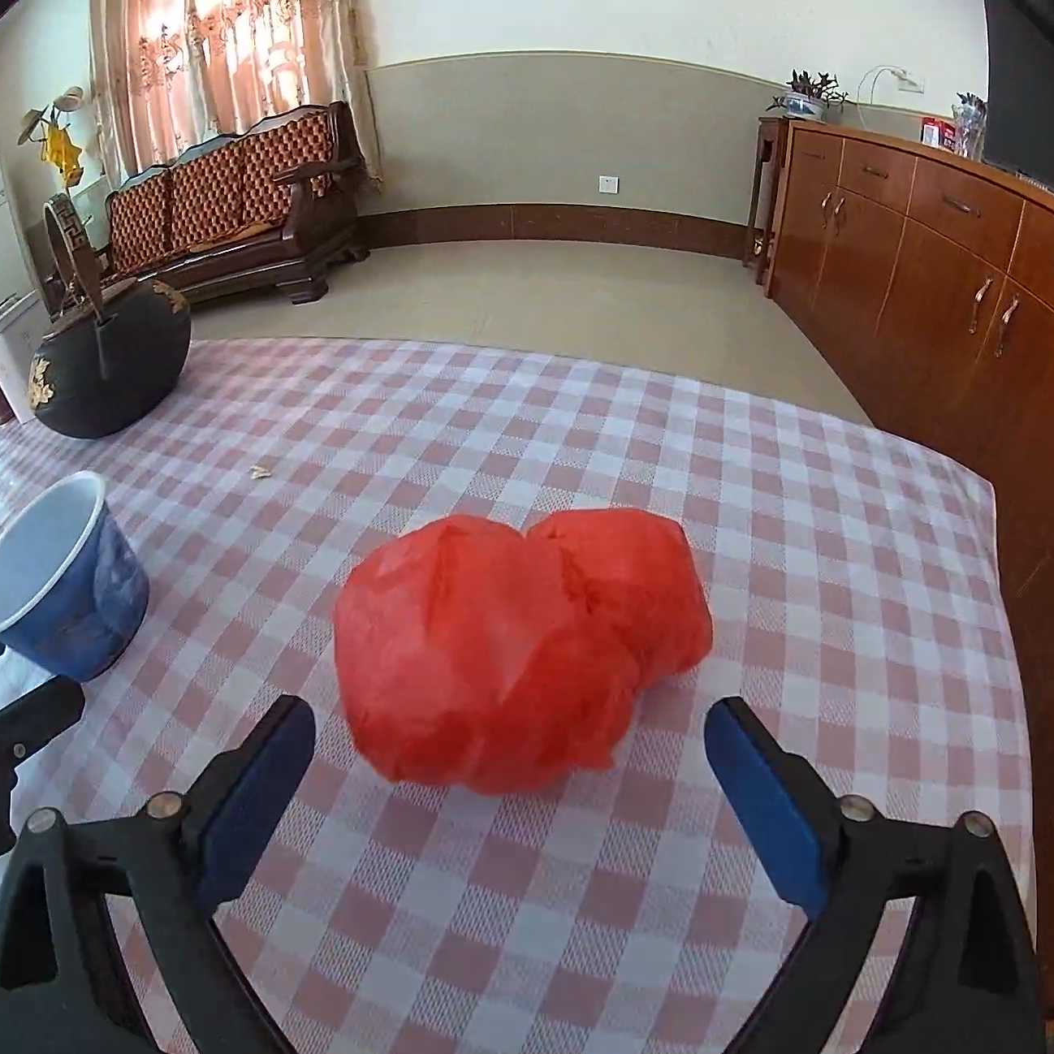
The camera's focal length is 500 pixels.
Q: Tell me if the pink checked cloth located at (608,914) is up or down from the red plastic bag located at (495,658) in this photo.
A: down
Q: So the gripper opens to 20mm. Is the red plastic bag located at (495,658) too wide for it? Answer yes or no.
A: yes
